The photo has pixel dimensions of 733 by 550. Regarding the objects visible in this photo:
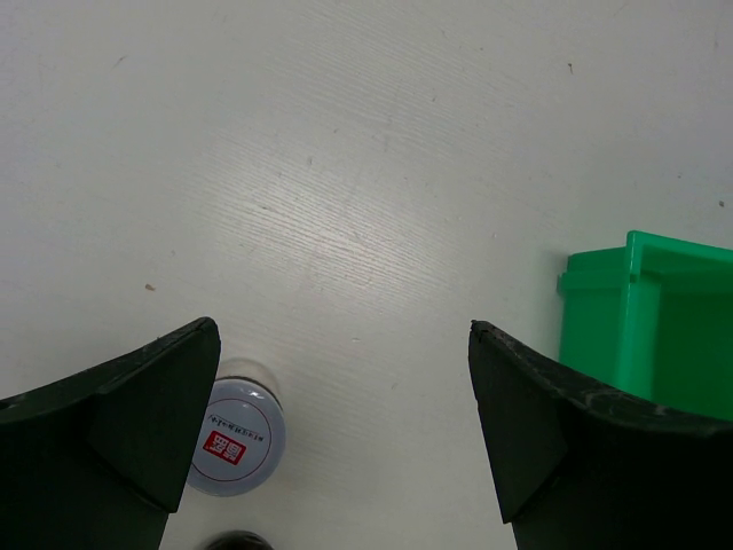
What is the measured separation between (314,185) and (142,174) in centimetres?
12.6

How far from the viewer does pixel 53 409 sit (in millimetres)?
73

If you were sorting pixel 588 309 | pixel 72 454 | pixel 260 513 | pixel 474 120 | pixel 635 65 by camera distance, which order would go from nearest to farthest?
pixel 72 454, pixel 260 513, pixel 588 309, pixel 474 120, pixel 635 65

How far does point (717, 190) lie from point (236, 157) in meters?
0.458

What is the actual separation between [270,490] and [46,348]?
18.9cm

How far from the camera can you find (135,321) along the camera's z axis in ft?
1.054

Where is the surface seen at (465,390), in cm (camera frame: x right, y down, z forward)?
(8.9, 9.2, 37.3)

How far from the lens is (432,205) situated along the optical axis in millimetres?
374

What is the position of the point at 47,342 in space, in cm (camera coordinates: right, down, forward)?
(-21.5, 4.3, 30.9)

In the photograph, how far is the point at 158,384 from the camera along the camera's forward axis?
0.344 ft

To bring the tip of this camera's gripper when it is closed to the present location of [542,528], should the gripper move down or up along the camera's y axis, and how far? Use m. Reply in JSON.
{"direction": "down", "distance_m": 0.034}

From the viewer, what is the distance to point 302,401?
0.344 meters

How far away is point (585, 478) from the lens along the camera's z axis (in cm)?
7.2

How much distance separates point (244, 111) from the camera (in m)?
0.345

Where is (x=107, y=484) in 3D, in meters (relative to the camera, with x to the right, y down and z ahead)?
(-0.048, 0.039, 0.084)

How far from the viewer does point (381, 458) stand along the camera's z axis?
0.355m

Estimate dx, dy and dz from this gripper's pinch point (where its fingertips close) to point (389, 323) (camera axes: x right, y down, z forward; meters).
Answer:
(0.031, 0.019, 0.212)

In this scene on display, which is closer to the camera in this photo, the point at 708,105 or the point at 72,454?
the point at 72,454

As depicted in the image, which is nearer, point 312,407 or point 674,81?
point 312,407

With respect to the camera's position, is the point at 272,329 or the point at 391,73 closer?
the point at 272,329

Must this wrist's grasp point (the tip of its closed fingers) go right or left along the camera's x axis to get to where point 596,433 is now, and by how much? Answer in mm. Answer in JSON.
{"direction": "right", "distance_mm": 42}

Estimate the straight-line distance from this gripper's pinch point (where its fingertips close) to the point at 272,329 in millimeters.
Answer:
202

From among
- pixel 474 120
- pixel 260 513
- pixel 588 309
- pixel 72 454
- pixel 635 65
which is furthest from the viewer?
pixel 635 65

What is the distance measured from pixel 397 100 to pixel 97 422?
348mm

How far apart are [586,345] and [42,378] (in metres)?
0.404

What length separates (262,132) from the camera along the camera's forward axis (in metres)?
0.347

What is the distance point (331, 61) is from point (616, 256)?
10.66 inches
